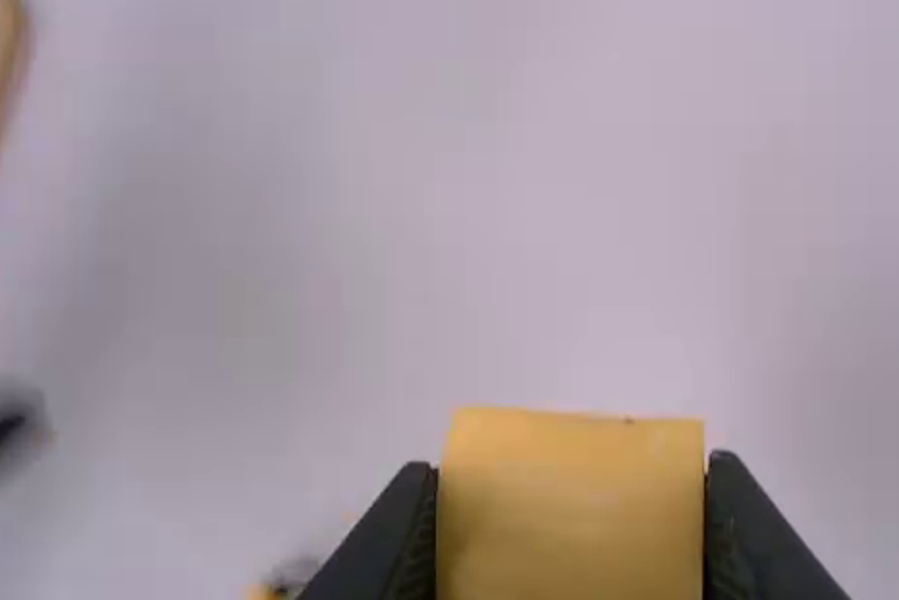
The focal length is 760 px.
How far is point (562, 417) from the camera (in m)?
0.091
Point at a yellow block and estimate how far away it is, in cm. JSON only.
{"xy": [568, 514], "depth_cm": 8.5}
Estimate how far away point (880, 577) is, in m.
0.219
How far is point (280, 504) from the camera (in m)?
0.312
